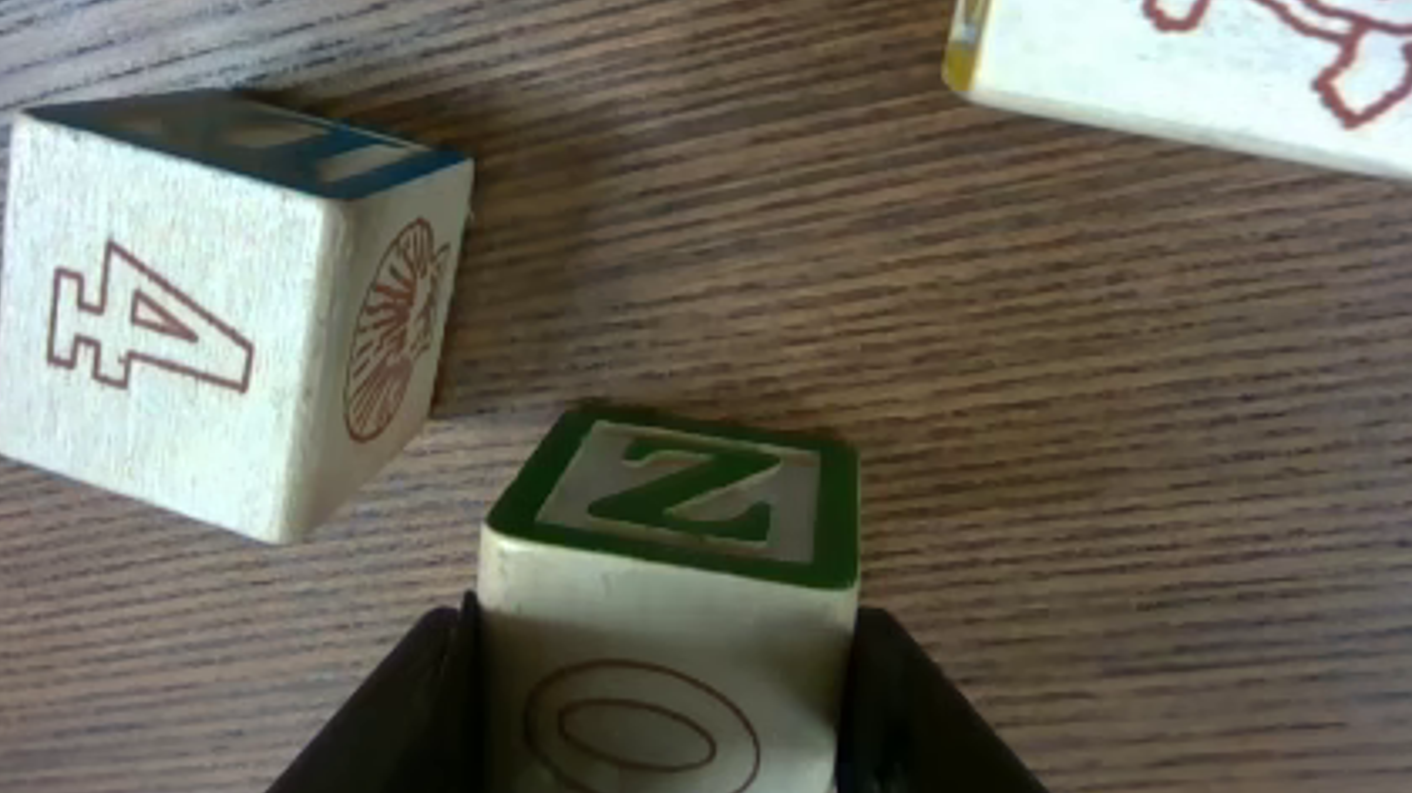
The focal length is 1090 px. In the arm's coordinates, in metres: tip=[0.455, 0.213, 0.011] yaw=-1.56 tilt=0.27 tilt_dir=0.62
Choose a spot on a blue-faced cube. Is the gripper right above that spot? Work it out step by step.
Blue-faced cube: pixel (237, 230)
Where the gripper would land: (659, 661)
Gap right in the image: about -0.032 m
Gap up in the image: about 0.038 m
Image right, in the arm's axes = (cos(yaw), sin(yaw)) = (cos(-1.56), sin(-1.56)) = (0.011, -1.000)
Image up, in the arm's axes = (-sin(yaw), cos(yaw)) = (1.000, 0.011)
Move = gap right * image right + gap up * image up = -0.032 * (0.011, -1.000) + 0.038 * (1.000, 0.011) = (0.038, 0.032) m
New position = tip + move = (0.455, 0.213) + (0.038, 0.032) = (0.493, 0.245) m
Length of the move = sqrt(0.038^2 + 0.032^2) = 0.050 m
Lined up (within 0.02 m)? 0.050 >= 0.02, so no
